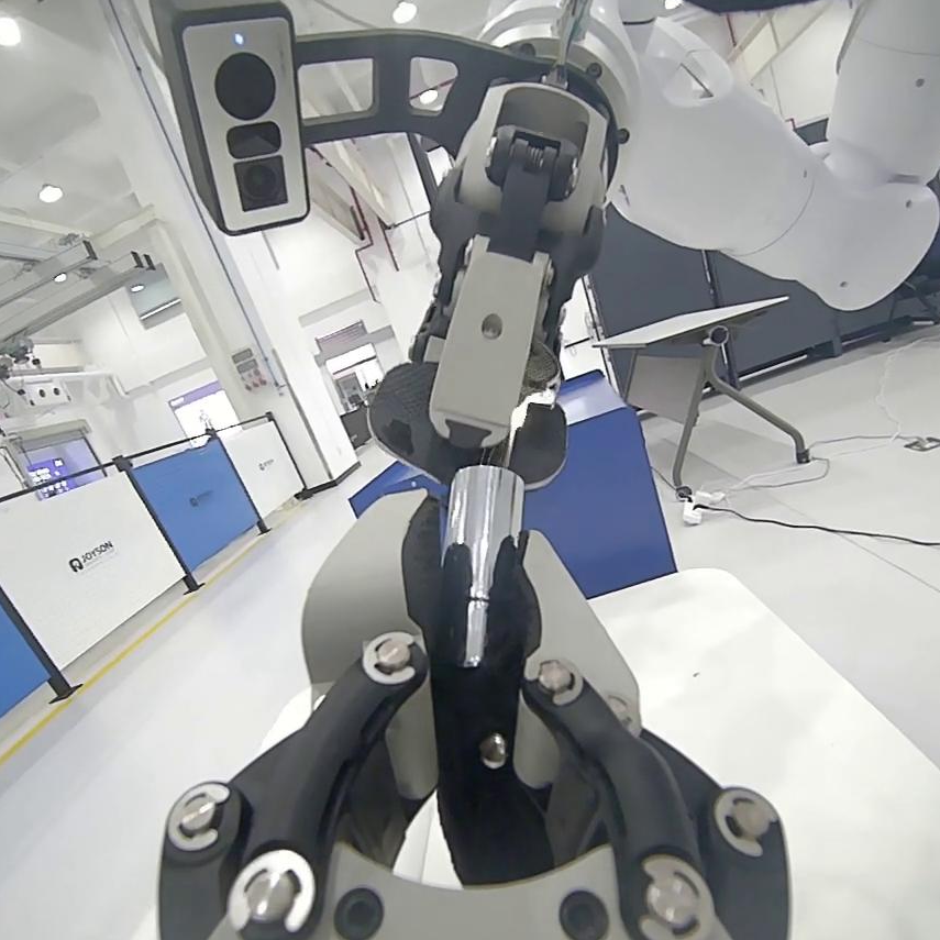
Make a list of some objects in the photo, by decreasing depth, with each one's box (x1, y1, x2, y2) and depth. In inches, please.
white barrier panel: [223, 423, 305, 517], 233.5 in
blue barrier panel: [133, 442, 258, 569], 188.5 in
white folding table: [596, 297, 810, 488], 99.5 in
blue barrier panel: [350, 373, 676, 597], 27.2 in

